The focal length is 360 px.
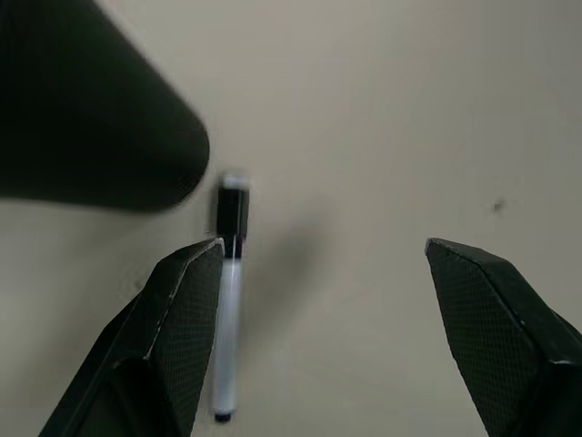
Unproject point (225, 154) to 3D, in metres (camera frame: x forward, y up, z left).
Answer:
(0.180, 0.032, 0.033)

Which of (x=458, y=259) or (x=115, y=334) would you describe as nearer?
(x=115, y=334)

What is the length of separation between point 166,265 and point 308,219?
0.328 ft

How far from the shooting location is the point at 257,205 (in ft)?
0.572

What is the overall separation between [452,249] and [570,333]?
0.103 feet

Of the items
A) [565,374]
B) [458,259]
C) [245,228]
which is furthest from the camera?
[245,228]

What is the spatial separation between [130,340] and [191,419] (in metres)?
0.025

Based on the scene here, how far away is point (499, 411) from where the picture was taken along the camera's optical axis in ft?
0.221

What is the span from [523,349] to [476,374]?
0.059 ft

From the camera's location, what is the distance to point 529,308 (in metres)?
0.064

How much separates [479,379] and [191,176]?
137 millimetres

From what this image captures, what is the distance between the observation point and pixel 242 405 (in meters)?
0.165

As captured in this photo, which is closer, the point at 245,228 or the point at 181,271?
the point at 181,271

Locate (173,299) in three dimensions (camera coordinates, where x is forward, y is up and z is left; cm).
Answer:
(6.6, -1.5, 2.2)

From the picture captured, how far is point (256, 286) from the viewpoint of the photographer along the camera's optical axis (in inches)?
6.69

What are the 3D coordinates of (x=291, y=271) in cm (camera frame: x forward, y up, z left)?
(16.8, -2.5, 0.0)

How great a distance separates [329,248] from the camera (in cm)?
16.5

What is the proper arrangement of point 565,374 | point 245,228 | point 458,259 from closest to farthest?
point 565,374 → point 458,259 → point 245,228

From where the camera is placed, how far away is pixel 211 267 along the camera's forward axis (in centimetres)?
9.3

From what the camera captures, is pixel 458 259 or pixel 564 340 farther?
pixel 458 259

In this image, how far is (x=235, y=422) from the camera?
16.5cm

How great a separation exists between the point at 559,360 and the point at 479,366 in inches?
0.76

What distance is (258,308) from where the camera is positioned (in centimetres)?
16.8
